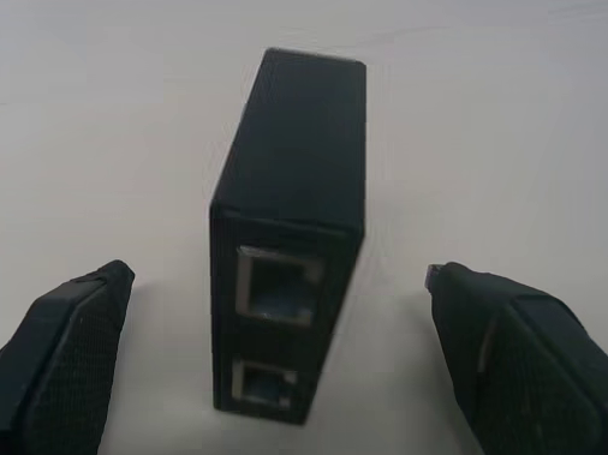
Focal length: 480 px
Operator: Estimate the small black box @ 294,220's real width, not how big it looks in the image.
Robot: About 2.0 centimetres across.
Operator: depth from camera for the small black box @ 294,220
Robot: 6.2 centimetres, roughly.
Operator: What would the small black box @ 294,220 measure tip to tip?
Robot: About 7.4 centimetres.
